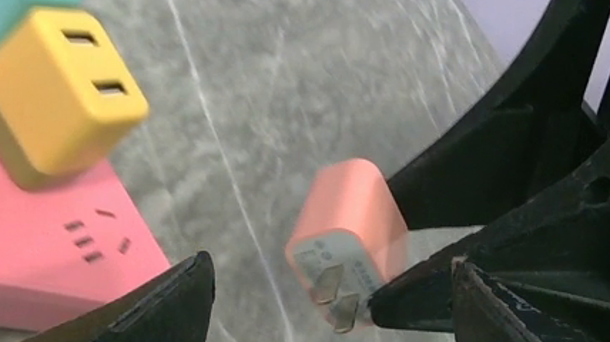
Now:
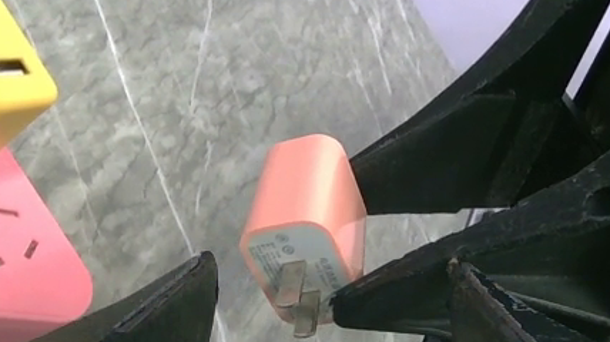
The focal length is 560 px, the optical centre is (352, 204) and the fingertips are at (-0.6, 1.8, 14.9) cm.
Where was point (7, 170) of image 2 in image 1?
[106, 178]
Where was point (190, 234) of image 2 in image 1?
[261, 241]
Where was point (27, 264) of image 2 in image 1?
[122, 258]
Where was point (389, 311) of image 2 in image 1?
[421, 311]
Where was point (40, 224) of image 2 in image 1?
[132, 225]
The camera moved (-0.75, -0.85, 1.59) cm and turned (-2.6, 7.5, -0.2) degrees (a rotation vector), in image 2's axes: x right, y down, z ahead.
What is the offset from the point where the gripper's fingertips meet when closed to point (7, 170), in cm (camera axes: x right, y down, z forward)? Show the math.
Same point in image 1: (106, 178)
Lens distortion: small
Without the rotation = (106, 178) rotated by (2.6, -7.5, 0.2) degrees = (12, 149)
Shift in y = 149 - 170 = -21 px
Pixels from centre = 149 - 204 = -55 px
Depth = (focal length * move down - pixels from centre * move ahead) / shift = (560 * (-0.85) - (-55) * 1.59) / (-21) = (-476 - (-87.45)) / (-21) = -388.55 / (-21) = 18.5 cm
Right of the camera = (x - centre x) * depth / focal length = (7 - 352) * 18.5 / 560 = -11.4 cm
Down from the camera = (y - centre y) * depth / focal length = (170 - 204) * 18.5 / 560 = -1.1 cm
From the fingertips = (right, down, depth) - fingertips = (-11.4, -1.1, 18.5) - (-0.6, 1.8, 14.9) = (-10.8, -2.9, 3.6) cm
Would the fingertips close on that exact spot? no
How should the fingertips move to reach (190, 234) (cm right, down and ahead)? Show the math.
Same point in image 1: (261, 241)
Lens distortion: small
Without the rotation = (261, 241) rotated by (2.6, -7.5, 0.2) degrees = (184, 216)
Shift in y = 216 - 234 = -18 px
Pixels from centre = 216 - 204 = 12 px
Depth = (focal length * move down - pixels from centre * move ahead) / shift = (560 * (-0.85) - 12 * 1.59) / (-18) = (-476 - 19.08) / (-18) = -495.08 / (-18) = 27.5 cm
Right of the camera = (x - centre x) * depth / focal length = (190 - 352) * 27.5 / 560 = -8.0 cm
Down from the camera = (y - centre y) * depth / focal length = (234 - 204) * 27.5 / 560 = 1.5 cm
From the fingertips = (right, down, depth) - fingertips = (-8.0, 1.5, 27.5) - (-0.6, 1.8, 14.9) = (-7.4, -0.3, 12.6) cm
Would the fingertips close on that exact spot? no
